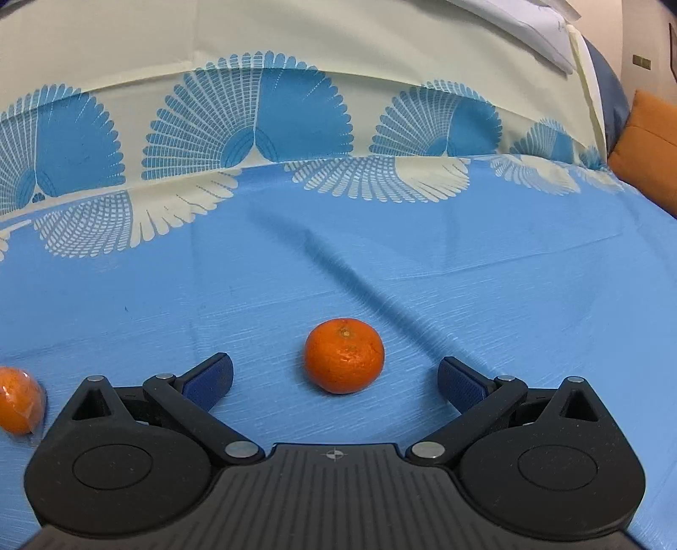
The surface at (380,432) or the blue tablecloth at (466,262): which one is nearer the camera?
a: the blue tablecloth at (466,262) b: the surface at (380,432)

b

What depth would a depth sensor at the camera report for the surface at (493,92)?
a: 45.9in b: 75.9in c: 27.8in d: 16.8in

d

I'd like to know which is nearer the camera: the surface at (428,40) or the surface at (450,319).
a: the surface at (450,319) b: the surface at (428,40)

a

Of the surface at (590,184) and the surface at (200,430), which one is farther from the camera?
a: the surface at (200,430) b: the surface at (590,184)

b

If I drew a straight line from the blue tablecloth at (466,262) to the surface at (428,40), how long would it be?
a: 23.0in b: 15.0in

b

